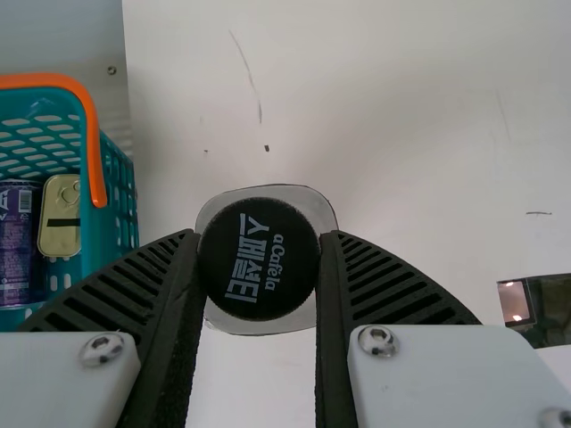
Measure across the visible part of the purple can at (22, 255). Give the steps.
Physical size ~ 14.3 cm
Edges: (22, 179), (22, 303)
Size in the image = 303 - 179 = 124 px
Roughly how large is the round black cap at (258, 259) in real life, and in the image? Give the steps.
Physical size ~ 3.8 cm
Edges: (258, 198), (258, 320)
Size in the image = 320 - 198 = 122 px
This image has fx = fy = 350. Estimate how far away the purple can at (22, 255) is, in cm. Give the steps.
Depth = focal length * physical size / size in the image = 350 * 14.3 / 124 = 40.4 cm
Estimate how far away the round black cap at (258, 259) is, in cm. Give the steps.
Depth = focal length * physical size / size in the image = 350 * 3.8 / 122 = 10.9 cm
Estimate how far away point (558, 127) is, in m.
0.32
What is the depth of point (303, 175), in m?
0.32
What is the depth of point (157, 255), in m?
0.11
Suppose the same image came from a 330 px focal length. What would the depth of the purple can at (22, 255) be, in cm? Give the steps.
Depth = focal length * physical size / size in the image = 330 * 14.3 / 124 = 38.1 cm
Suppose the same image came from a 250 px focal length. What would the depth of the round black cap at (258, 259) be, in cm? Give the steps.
Depth = focal length * physical size / size in the image = 250 * 3.8 / 122 = 7.8 cm
